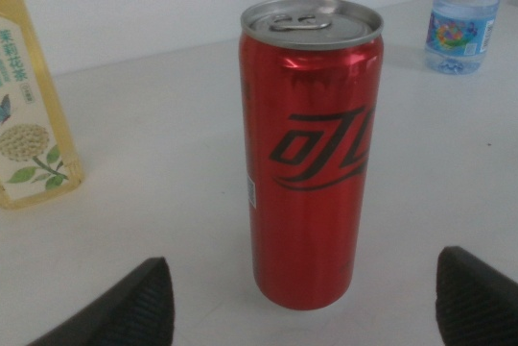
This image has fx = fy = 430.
Would it be wrong to say the gripper is to the left of the yellow bottle at 34,168 in the wrist camera image?
yes
Is a small rightward camera yaw a good way to centre the yellow bottle at 34,168?
no
